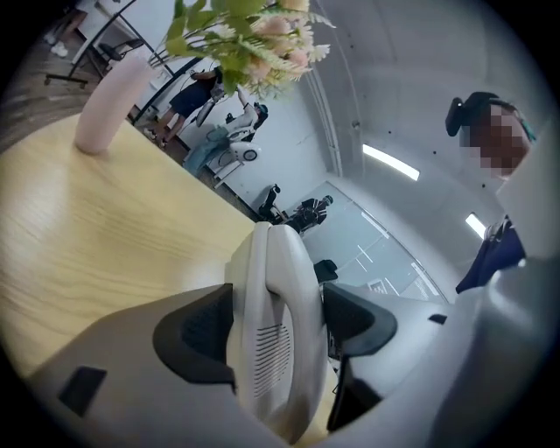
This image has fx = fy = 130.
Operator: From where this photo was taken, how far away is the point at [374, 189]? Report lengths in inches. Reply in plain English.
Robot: Measured from the camera, the point at [374, 189] is 118.4 inches away.
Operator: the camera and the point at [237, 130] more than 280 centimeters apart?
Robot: no
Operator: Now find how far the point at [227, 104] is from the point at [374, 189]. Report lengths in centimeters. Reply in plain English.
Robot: The point at [374, 189] and the point at [227, 104] sit about 391.8 centimeters from each other.
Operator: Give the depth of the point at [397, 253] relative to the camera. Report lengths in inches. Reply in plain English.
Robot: In camera coordinates, the point at [397, 253] has a depth of 84.7 inches.
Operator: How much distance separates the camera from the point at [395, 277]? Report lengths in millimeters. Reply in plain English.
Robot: The point at [395, 277] sits 1976 millimeters from the camera.
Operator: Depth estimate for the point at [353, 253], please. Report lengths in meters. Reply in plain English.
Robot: Relative to the camera, the point at [353, 253] sits at a depth of 2.586 meters.
